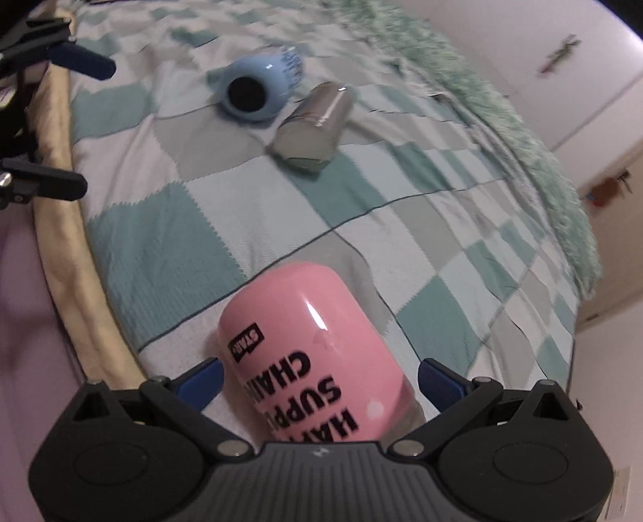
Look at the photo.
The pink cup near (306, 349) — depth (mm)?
roughly 134 millimetres
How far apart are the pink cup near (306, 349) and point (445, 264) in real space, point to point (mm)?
roughly 275 millimetres
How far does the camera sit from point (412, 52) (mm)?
roughly 764 millimetres
